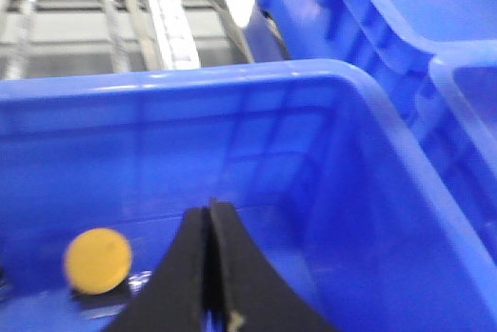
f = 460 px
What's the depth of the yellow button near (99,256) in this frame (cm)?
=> around 27.7 centimeters
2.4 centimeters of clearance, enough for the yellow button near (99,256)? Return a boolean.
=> false
